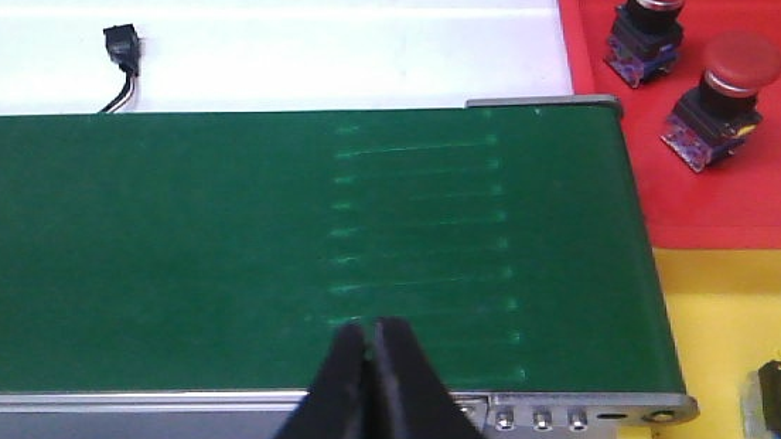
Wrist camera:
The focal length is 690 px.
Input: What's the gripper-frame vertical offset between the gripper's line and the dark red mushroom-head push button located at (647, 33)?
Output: 1.0 cm up
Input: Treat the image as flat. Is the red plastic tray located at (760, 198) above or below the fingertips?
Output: Above
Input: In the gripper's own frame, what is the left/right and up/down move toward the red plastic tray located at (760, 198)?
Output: 21.5 cm to the right / 7.4 cm down
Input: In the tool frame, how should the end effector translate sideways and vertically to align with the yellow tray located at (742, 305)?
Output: 18.6 cm to the right / 11.2 cm down
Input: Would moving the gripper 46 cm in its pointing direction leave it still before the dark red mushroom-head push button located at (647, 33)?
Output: Nope
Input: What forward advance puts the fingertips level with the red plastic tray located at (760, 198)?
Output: ~27.0 cm
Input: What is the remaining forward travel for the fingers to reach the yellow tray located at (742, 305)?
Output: ~21.8 cm
